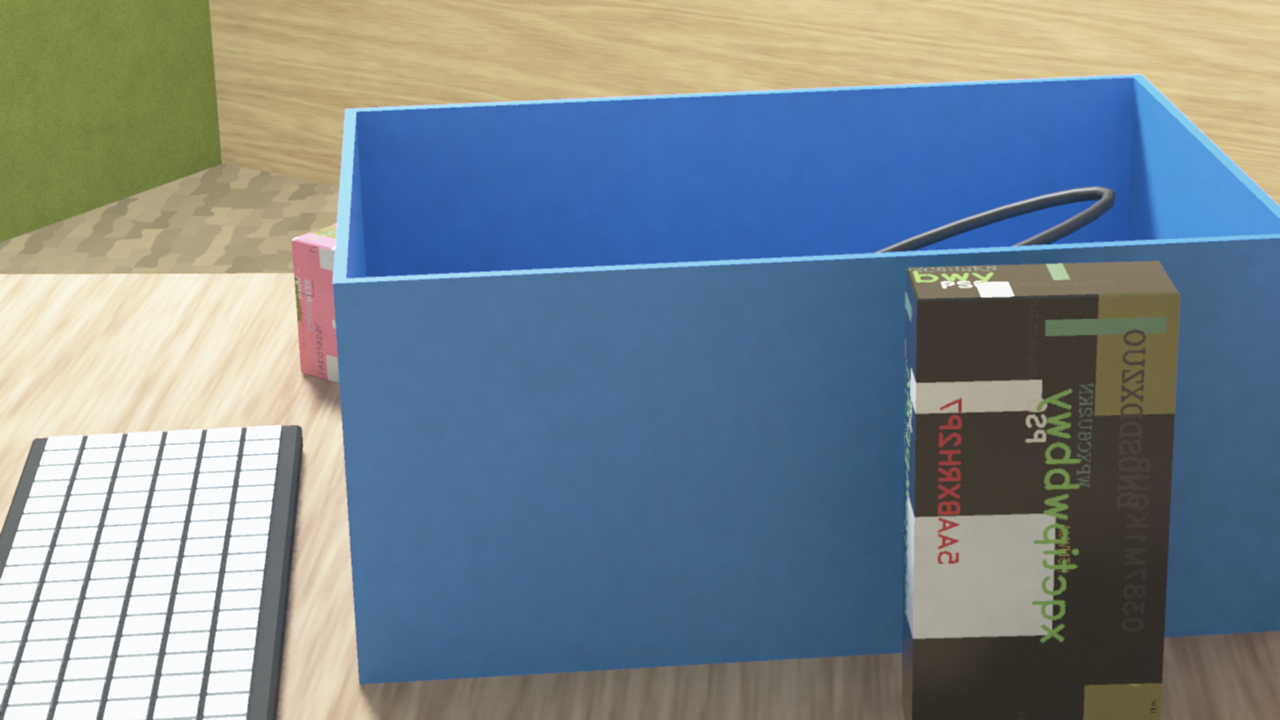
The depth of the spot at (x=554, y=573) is 108.7 cm.
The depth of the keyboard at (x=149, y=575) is 116.0 cm.
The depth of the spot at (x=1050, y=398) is 96.5 cm.
